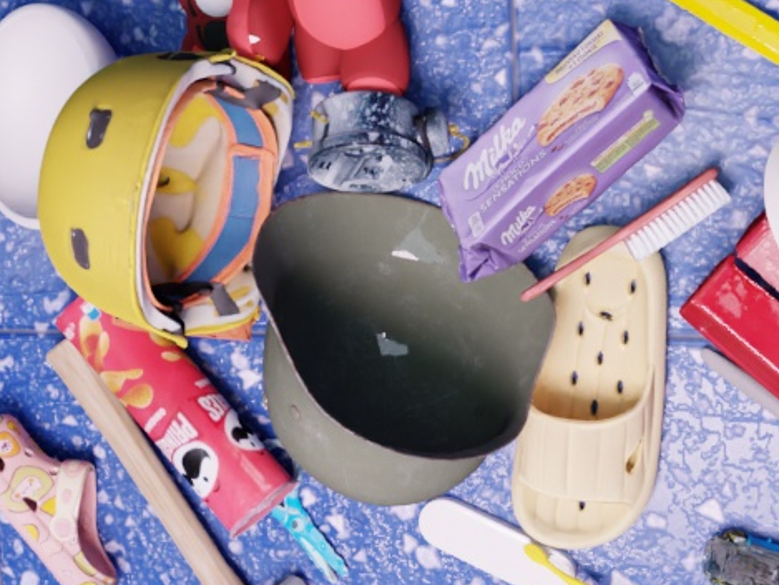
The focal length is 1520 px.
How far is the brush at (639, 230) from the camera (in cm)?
110.4
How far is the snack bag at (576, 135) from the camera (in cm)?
110.8
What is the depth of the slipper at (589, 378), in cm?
115.1
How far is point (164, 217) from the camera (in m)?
1.007
